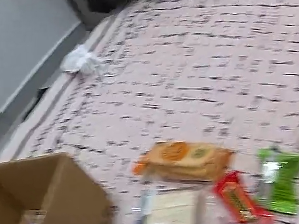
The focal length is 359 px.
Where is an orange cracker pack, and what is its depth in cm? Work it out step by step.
Location: (182, 160)
Edges: (182, 180), (184, 141)
Apparent size = sqrt((184 - 182)^2 + (180 - 141)^2) = 39 px
Actual size ≈ 4.1 cm
Distance = focal length * actual size / apparent size = 359 * 4.1 / 39 = 37.7 cm
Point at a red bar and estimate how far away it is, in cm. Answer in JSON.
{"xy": [239, 202], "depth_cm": 30.1}
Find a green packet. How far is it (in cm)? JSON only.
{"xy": [277, 178], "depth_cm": 28.1}
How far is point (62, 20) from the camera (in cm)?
166.7
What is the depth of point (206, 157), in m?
0.341
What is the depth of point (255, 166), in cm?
33.0
